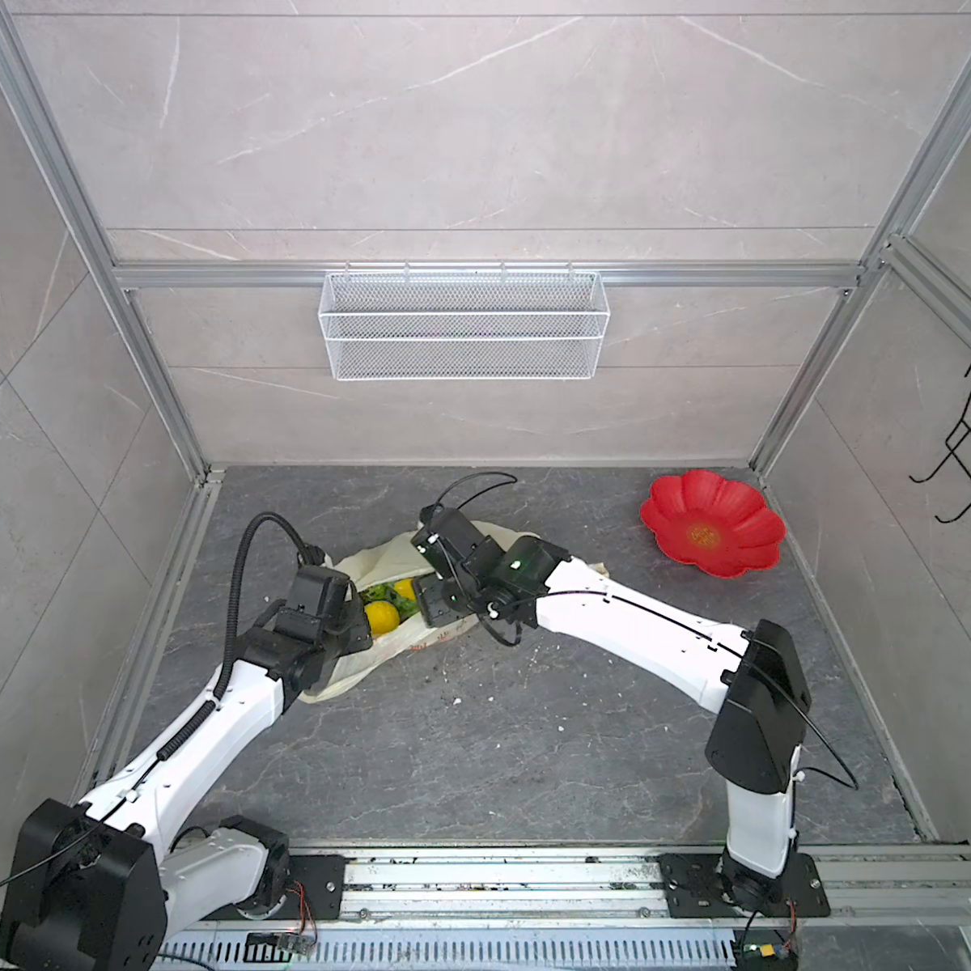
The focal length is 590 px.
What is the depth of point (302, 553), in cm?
73.5
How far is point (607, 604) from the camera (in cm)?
53.7
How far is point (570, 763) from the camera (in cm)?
85.3
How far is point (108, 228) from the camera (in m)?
0.895
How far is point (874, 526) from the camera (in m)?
0.963
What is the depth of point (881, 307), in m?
0.950
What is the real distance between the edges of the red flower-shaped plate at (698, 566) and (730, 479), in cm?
20.2
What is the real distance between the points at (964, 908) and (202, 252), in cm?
138.5
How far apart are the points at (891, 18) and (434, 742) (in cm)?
110.2
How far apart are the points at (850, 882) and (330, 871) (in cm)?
67.3
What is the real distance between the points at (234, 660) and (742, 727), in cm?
45.0
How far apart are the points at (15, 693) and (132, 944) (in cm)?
49.4
